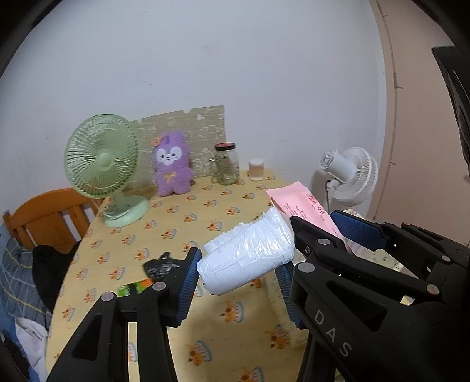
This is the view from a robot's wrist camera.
1. If the image were flipped so that left becomes right, which side of the white plastic-wrapped soft pack @ (247,252) would the green fan @ (103,164) be on, right or left?
right
2. Does the green fan @ (103,164) appear somewhere other than left of the photo's centre?
no
3. Cutting away the image from the top down, is the small cup @ (256,169) gone before the white plastic-wrapped soft pack @ (247,252)?
yes
4. Flicking between left and right images of a stereo camera here, which would appear to jump less: the small cup @ (256,169) or the white plastic-wrapped soft pack @ (247,252)?
the small cup
5. Suppose the white plastic-wrapped soft pack @ (247,252) and the small cup @ (256,169) traded spots. Would the white plastic-wrapped soft pack @ (247,252) then be nearer the camera than the small cup @ (256,169)?
no
